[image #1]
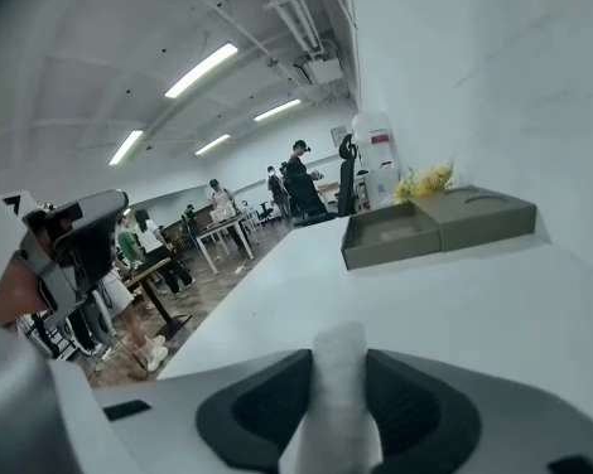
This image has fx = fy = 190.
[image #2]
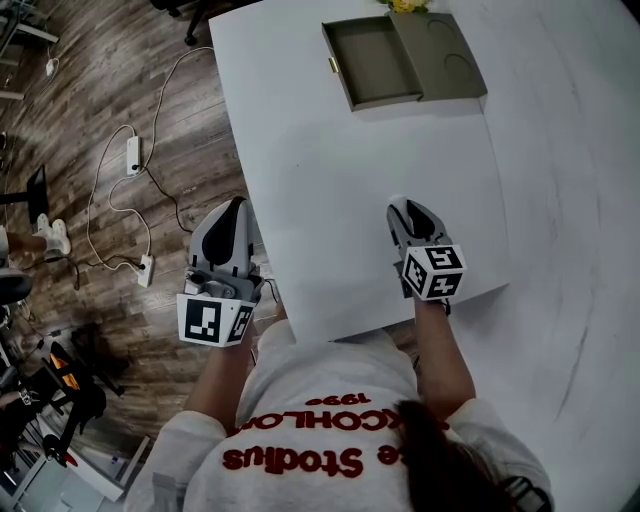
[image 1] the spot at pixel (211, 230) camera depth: 3083 mm
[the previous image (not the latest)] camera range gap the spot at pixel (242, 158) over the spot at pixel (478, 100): 5114 mm
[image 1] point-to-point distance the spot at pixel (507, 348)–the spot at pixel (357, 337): 144 mm
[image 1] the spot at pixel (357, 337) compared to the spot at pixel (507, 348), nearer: the spot at pixel (507, 348)
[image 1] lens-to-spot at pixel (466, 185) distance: 370 mm
